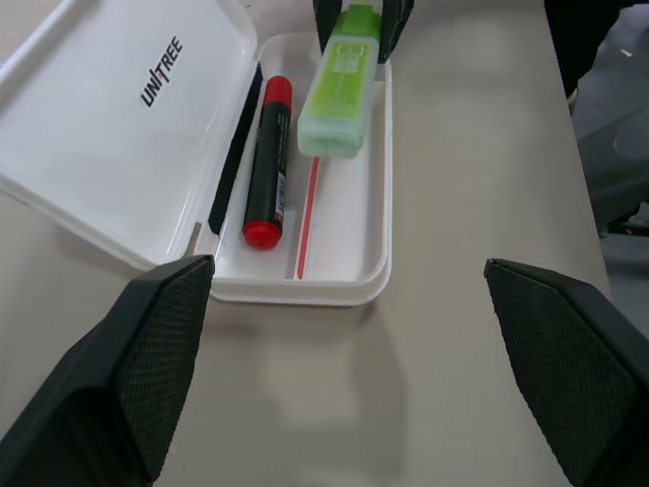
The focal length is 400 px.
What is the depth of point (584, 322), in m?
0.067
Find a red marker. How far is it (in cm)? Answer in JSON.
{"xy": [267, 162], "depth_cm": 21.1}
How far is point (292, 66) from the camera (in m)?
0.276
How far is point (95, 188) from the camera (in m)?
0.155
